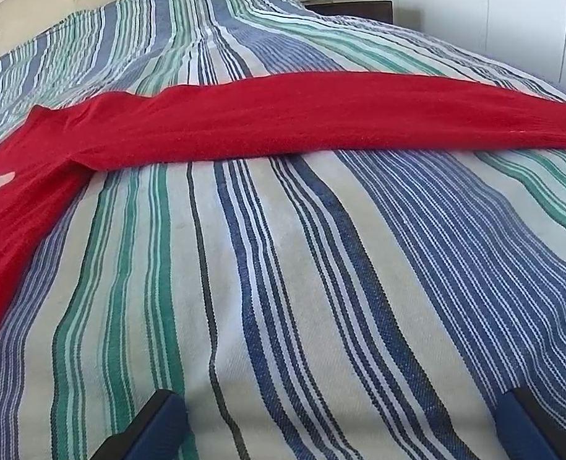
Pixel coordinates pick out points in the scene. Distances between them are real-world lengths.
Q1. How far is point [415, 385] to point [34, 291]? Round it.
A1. 0.17 m

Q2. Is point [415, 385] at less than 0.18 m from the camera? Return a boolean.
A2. True

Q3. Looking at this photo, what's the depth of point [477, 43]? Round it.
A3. 1.14 m

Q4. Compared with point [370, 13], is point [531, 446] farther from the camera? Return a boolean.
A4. False

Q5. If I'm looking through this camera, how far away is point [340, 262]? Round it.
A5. 0.13 m

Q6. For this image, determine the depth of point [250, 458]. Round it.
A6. 0.08 m

